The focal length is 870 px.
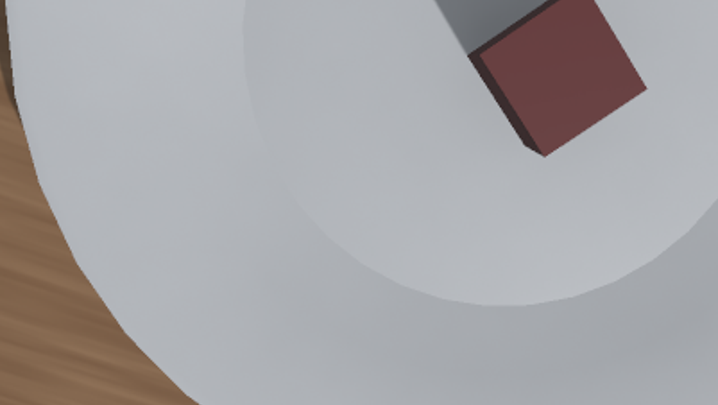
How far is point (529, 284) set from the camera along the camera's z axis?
245 millimetres

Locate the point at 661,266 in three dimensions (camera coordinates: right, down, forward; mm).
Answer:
(87, 18, 243)

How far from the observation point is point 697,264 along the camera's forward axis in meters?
0.241

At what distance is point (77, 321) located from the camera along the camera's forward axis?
10.00 inches

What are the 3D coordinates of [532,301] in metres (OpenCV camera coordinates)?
(0.050, 0.029, 0.246)

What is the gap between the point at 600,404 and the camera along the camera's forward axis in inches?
9.43

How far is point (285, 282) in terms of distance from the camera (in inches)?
9.50

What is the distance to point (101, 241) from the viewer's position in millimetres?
227

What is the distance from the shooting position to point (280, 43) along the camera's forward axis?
0.236 metres

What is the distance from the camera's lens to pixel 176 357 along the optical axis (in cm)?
23.1
